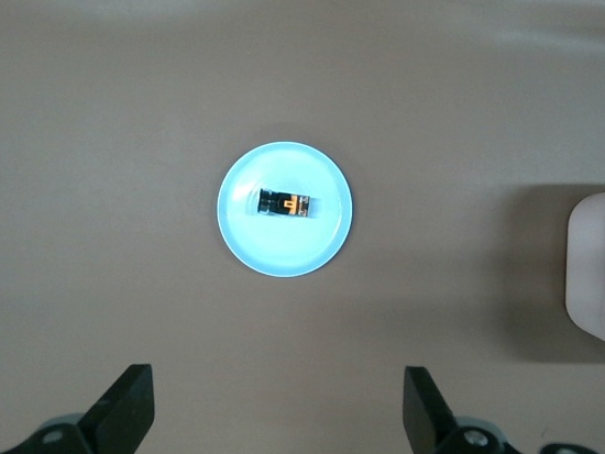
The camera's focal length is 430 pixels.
The plate @ (279, 254) sits 60 cm from the camera.
From the lens, the switch @ (286, 203) is about 57 cm away.
The distance from the camera to pixel (176, 0) is 60 cm.
Pixel (497, 106) sits 60 cm from the camera.
From the lens, pixel (460, 279) is about 61 cm away.
Measured point to point, pixel (23, 336) and the switch @ (286, 203) are 43 cm apart.
The direct distance between the plate @ (279, 254) and pixel (254, 267) works out to 4 cm.
The image puts pixel (23, 336) at a depth of 61 cm.
